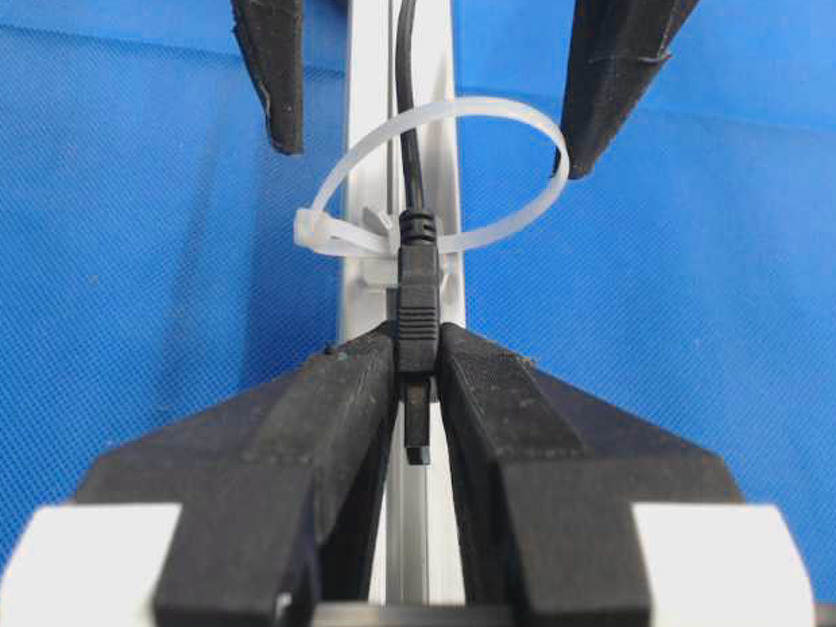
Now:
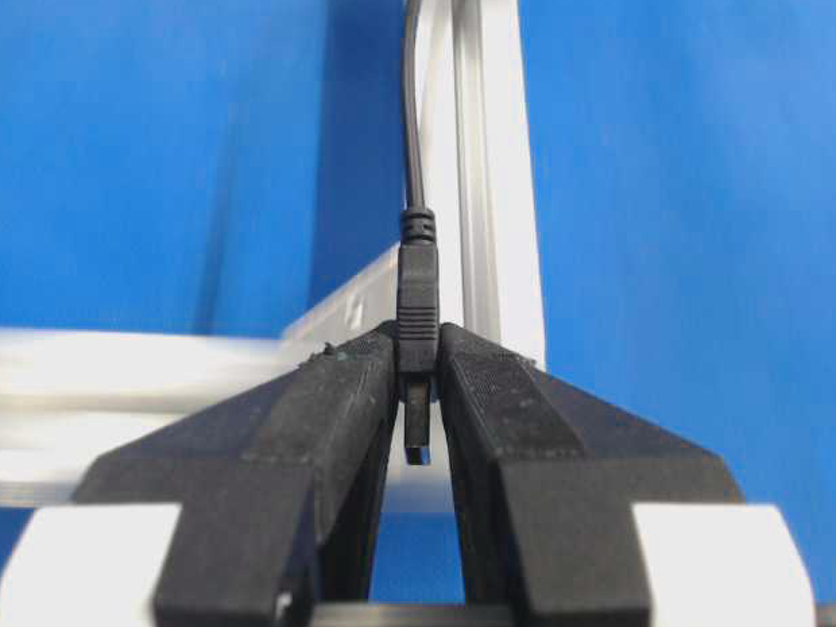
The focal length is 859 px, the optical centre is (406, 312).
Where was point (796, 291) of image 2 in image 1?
out of view
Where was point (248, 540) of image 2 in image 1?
on the gripper
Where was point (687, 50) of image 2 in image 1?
[695, 375]
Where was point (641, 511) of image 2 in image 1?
on the gripper
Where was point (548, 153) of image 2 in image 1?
hidden
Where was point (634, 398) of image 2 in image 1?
out of view
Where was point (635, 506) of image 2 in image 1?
on the gripper
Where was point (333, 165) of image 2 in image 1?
hidden
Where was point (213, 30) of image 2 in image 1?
[103, 387]
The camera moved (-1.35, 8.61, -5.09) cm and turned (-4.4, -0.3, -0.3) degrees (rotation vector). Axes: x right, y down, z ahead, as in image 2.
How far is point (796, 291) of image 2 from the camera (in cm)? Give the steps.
In image 1: out of view, so can't triangulate
Estimated depth ≈ 24.3 cm
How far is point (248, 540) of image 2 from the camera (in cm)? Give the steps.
In image 1: it moves with the camera, so can't triangulate
Estimated depth ≈ 6.5 cm
